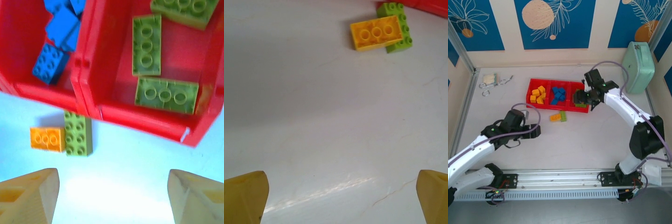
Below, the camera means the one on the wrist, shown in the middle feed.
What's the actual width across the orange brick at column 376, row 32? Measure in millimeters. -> It measures about 35 mm.
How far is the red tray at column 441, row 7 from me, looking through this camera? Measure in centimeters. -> I'd estimate 26.2 cm.
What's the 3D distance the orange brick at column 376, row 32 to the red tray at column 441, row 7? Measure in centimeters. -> Roughly 11.8 cm.
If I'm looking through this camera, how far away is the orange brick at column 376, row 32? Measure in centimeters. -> The camera is 23.1 cm from the orange brick at column 376, row 32.
